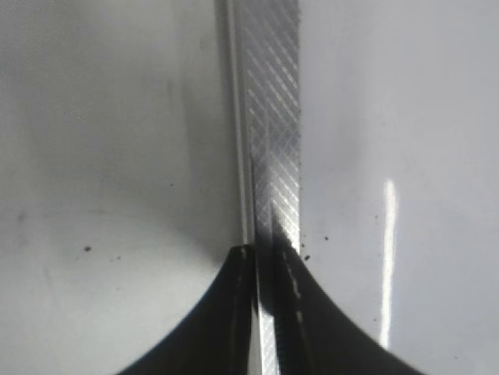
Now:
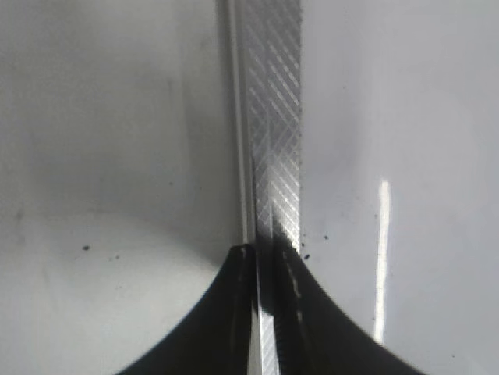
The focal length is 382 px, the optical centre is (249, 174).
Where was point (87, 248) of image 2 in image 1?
[89, 248]
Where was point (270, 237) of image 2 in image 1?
[270, 237]
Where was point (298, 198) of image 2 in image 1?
[297, 199]
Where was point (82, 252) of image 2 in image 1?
[83, 253]
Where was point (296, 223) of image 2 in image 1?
[296, 223]
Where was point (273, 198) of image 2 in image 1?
[272, 199]
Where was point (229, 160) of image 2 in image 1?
[229, 161]
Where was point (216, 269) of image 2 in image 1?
[216, 269]
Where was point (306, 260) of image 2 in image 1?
[306, 261]
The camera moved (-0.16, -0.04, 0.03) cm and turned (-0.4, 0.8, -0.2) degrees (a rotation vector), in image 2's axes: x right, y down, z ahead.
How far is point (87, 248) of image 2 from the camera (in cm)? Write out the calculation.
In image 1: (89, 248)
Lens distortion: small
Corrected for the turn = (89, 248) rotated by (0.4, -0.8, 0.2) degrees = (83, 245)
Shift in x = 83 - 87 = -4 px, too small to triangulate
Depth ~ 10.8 cm
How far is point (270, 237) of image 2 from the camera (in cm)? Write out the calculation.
In image 1: (270, 237)
Lens distortion: small
Corrected for the turn = (270, 237) rotated by (0.4, -0.8, 0.2) degrees = (264, 234)
Shift in x = 264 - 270 = -6 px, too small to triangulate
Depth ~ 11.3 cm
